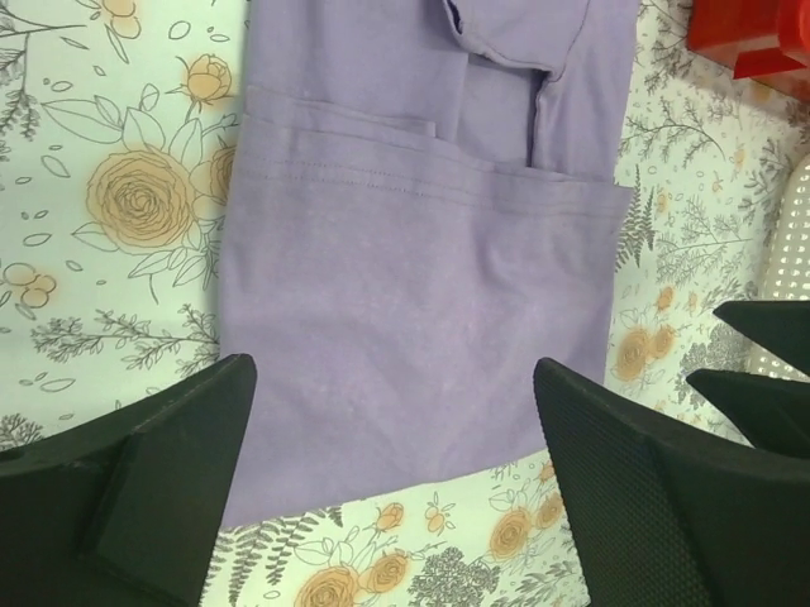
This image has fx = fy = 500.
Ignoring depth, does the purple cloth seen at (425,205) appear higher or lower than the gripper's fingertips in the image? higher
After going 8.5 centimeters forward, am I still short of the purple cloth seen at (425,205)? yes
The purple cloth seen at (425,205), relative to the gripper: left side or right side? right
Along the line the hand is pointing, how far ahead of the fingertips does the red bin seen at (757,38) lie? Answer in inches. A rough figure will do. 10 inches
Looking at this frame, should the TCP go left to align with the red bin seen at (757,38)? no
